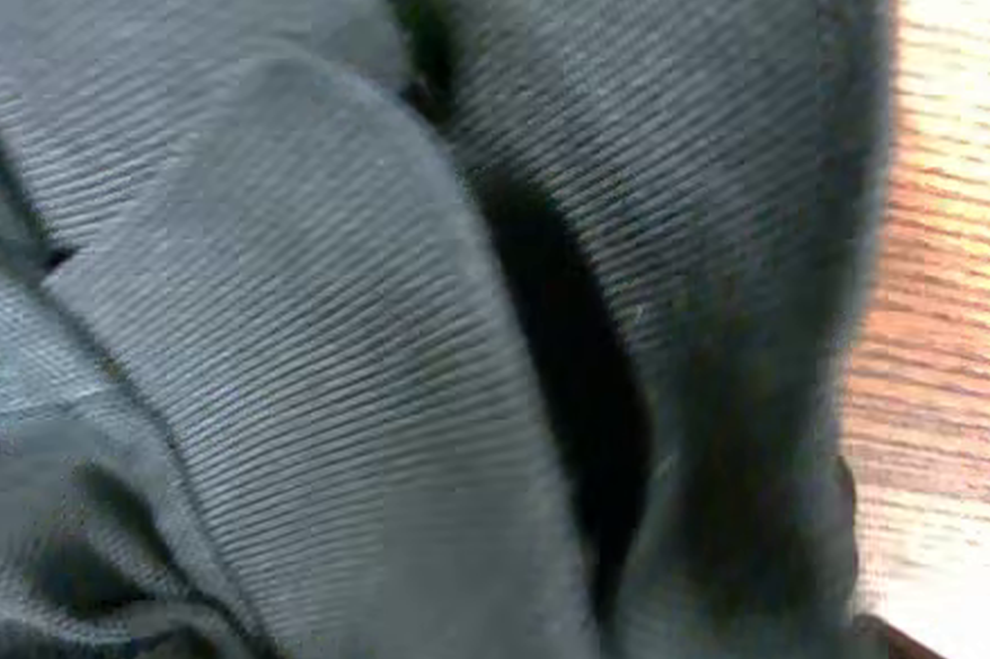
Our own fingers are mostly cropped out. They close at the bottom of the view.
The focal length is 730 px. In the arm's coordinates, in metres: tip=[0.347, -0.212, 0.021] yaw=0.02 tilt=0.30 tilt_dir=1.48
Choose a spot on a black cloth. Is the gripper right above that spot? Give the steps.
Black cloth: at (400, 253)
Spot straight below the gripper: (520, 606)
Gap right in the image ≈ -0.016 m
Gap up in the image ≈ 0.051 m
Image right, in the arm's axes = (cos(yaw), sin(yaw)) = (cos(0.02), sin(0.02)) = (1.000, 0.020)
Image up, in the arm's axes = (-sin(yaw), cos(yaw)) = (-0.020, 1.000)
Move = gap right × image right + gap up × image up = -0.016 × (1.000, 0.020) + 0.051 × (-0.020, 1.000) = (-0.017, 0.051) m
Target = tip + move = (0.347, -0.212) + (-0.017, 0.051) = (0.330, -0.161) m
Length of the move = √((-0.017)² + 0.051²) = 0.054 m
Lined up (within 0.02 m)? 0.054 ≥ 0.02, so no
